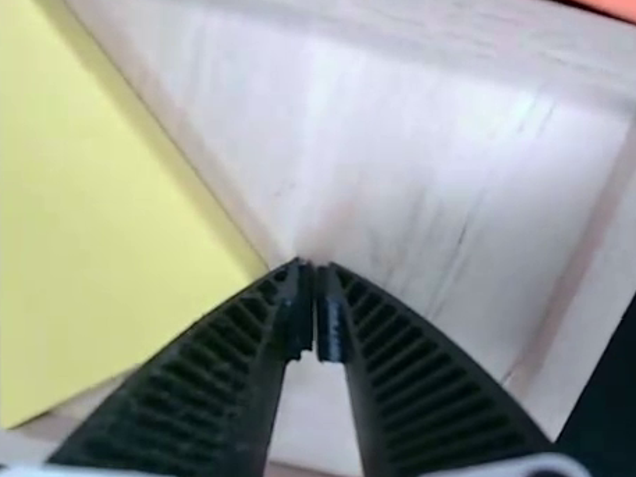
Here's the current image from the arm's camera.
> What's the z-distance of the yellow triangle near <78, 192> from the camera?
123mm
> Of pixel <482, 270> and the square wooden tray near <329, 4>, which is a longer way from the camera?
pixel <482, 270>
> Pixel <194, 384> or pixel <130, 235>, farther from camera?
pixel <130, 235>
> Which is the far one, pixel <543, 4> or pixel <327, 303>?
pixel <327, 303>
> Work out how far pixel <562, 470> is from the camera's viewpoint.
78mm
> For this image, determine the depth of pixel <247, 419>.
97mm
